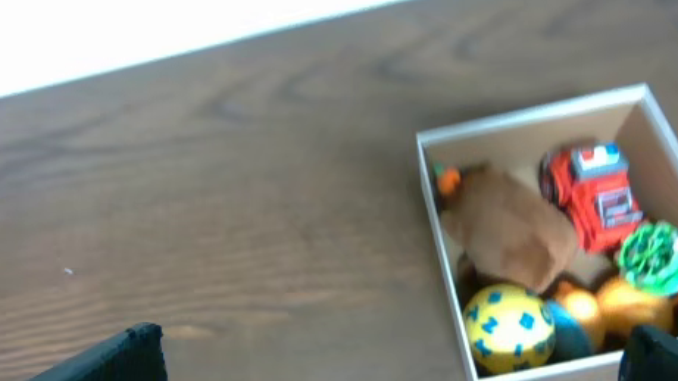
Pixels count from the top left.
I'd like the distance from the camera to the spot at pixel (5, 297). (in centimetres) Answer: About 50.7 cm.
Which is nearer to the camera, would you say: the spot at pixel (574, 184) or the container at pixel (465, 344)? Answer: The container at pixel (465, 344).
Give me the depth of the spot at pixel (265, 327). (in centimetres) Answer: About 43.8 cm.
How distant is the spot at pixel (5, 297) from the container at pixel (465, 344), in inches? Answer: About 18.1 in.
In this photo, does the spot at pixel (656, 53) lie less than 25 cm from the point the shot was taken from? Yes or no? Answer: No.
